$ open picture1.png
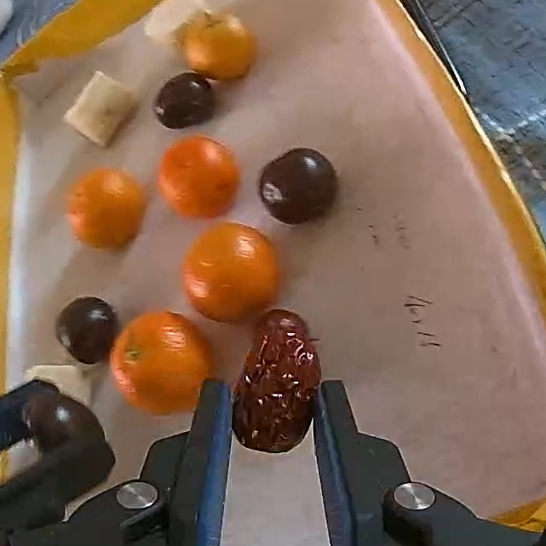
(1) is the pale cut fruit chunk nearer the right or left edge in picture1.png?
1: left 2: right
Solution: 1: left
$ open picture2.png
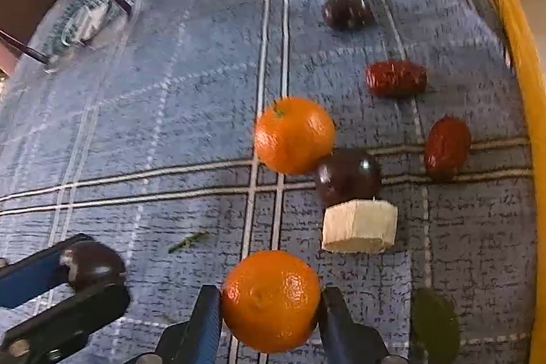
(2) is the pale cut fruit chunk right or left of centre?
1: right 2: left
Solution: 1: right
